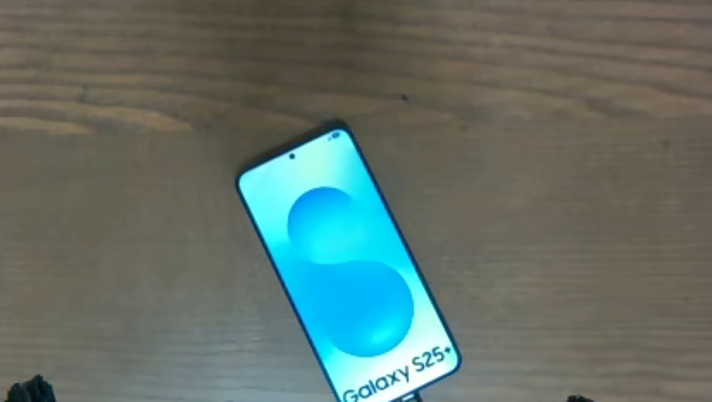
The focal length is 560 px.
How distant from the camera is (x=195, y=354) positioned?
316mm

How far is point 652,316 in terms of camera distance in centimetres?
34.6

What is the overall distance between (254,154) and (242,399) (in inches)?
5.68

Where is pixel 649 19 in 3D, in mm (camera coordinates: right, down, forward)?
(182, -113, 373)

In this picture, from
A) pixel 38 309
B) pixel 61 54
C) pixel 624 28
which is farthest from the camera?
pixel 624 28

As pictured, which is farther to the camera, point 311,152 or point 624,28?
point 624,28

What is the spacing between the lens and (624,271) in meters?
0.348

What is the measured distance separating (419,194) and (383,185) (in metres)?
0.022

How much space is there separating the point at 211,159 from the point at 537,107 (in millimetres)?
201

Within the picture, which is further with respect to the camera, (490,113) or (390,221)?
(490,113)

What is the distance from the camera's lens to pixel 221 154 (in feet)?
1.092

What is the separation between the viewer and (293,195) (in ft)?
1.067

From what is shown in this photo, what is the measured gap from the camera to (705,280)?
0.353 metres

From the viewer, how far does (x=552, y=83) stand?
360 millimetres

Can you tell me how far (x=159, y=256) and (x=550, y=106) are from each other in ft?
0.833

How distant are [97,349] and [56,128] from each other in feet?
0.441

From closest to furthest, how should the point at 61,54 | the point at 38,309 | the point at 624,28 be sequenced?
the point at 38,309 < the point at 61,54 < the point at 624,28

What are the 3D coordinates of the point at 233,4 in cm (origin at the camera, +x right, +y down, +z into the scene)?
(-7.6, -12.1, 34.7)

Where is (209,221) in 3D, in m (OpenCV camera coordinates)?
(-0.087, 0.012, 0.327)

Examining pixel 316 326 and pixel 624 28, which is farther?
pixel 624 28

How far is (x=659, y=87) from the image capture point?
36.7cm

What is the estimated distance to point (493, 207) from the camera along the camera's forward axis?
0.345 m

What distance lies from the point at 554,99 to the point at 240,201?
0.662 ft
